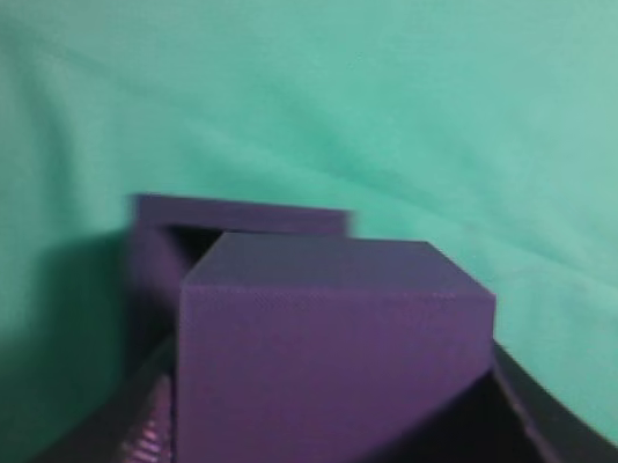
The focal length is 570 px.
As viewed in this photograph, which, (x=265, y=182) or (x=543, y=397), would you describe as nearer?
(x=543, y=397)

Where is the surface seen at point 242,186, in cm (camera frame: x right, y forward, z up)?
(-3.6, 30.4, 2.4)

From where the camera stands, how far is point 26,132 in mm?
316

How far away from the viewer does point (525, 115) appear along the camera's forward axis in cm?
29.8

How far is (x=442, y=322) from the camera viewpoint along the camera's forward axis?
0.310ft

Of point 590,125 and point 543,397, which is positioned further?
point 590,125

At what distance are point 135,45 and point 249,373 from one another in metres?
0.269

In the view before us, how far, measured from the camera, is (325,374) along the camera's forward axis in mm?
93

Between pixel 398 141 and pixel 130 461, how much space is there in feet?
0.818

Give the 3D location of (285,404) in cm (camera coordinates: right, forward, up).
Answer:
(-0.4, 9.4, -2.8)

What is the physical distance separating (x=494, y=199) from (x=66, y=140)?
23.2 cm

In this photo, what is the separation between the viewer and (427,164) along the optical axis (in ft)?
0.984

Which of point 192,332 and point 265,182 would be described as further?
point 265,182

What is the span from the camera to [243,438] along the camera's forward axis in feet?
0.310

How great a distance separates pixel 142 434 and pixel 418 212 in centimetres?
23.5

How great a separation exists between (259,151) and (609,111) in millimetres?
186

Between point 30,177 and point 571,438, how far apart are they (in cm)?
30.5

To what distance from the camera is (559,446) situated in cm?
7.7

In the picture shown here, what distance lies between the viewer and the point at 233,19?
31.2 cm

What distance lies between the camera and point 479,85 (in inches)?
11.81

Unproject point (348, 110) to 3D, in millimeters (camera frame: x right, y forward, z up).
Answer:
(22, 304, 65)
